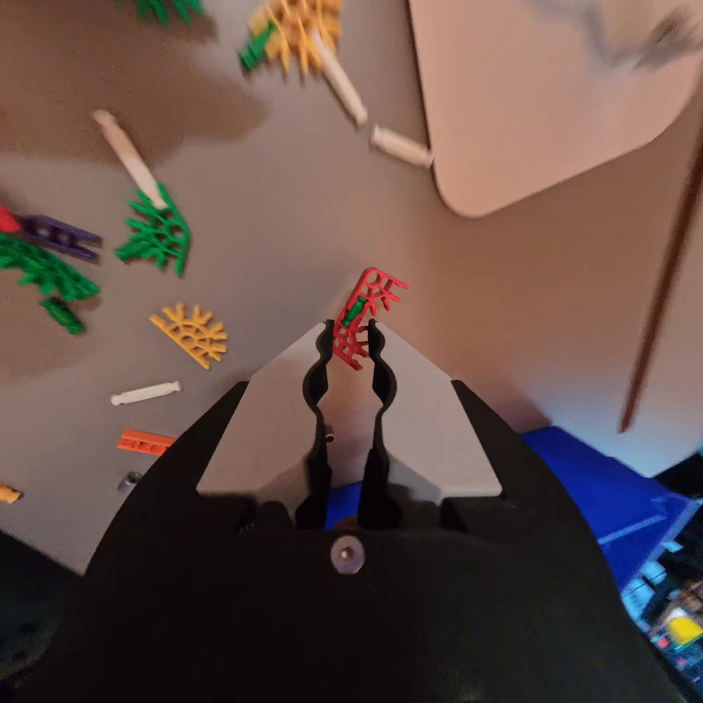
Could you check which is nearer to the camera, the short green rod near (353, 313) or the point at (690, 309)?
short green rod near (353, 313)
What depth does the camera see the point at (8, 73) at? Measure in centimetres. Number only.
10.2
Nearer to camera: the point at (684, 372), or the point at (375, 457)?
point at (375, 457)
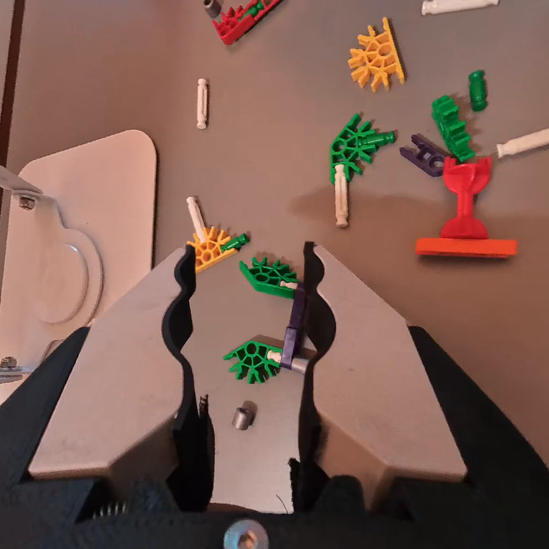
Could you check which is nearer to the camera, the small grey spacer near (244, 414) or the orange block near (466, 248)?
orange block
What depth does the camera see the point at (75, 186) at? Measure in centimetres. Number only.
28.9
Nearer to camera: the beige plate near (95, 227), or the point at (389, 101)?
point at (389, 101)
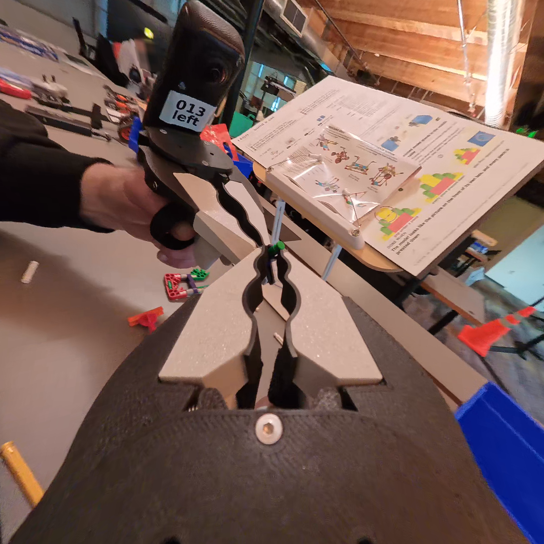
Could you check which is nearer to the camera, the white rod near (29, 272) or the green rod near (276, 248)?
green rod
What depth does the camera see the yellow rod near (20, 471) at? Measure in centimetres. Number only.
15.2
Nearer to camera: the point at (163, 526), or the point at (109, 321)?
point at (163, 526)
